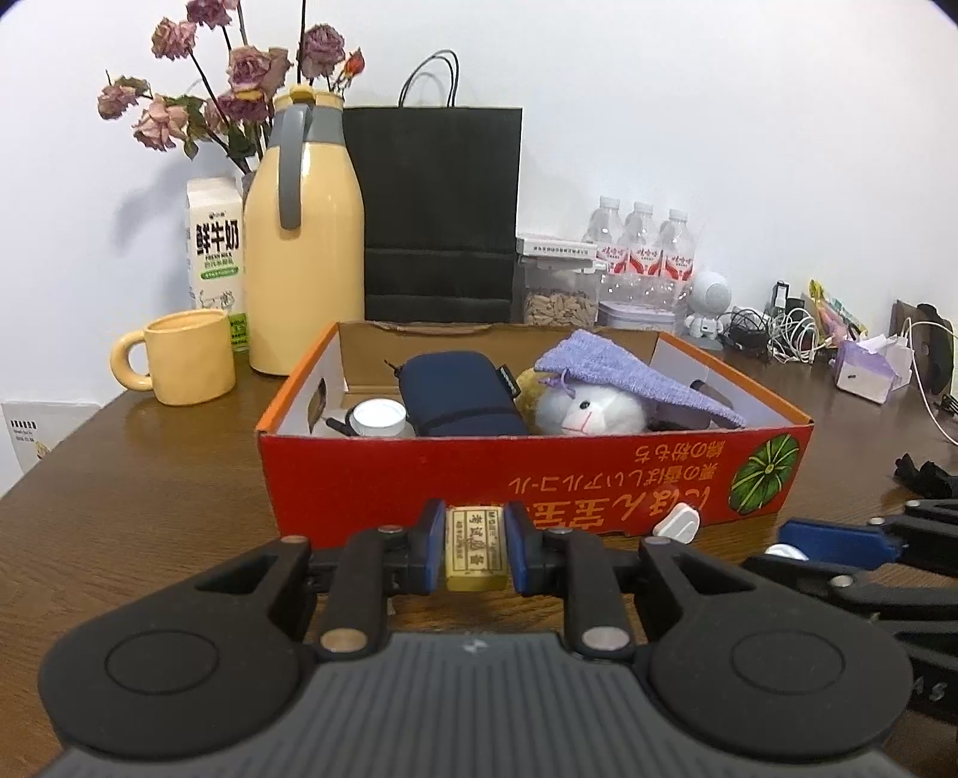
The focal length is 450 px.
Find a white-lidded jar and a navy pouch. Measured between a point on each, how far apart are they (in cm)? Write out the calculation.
White-lidded jar: at (379, 416), depth: about 24.9 cm
Navy pouch: at (458, 392), depth: about 27.9 cm
Gap in the image plane: about 4.6 cm
Depth gap = 27.9 - 24.9 = 3.0 cm
Total distance = sqrt(gap in the image plane^2 + depth gap^2) = sqrt(4.6^2 + 3.0^2) = 5.5 cm
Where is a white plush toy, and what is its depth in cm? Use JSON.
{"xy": [590, 413], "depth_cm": 25.7}
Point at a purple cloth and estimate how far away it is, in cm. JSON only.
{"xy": [629, 374], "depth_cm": 26.5}
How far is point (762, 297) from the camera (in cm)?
73.7
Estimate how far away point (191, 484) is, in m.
0.258
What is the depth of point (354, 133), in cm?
49.6
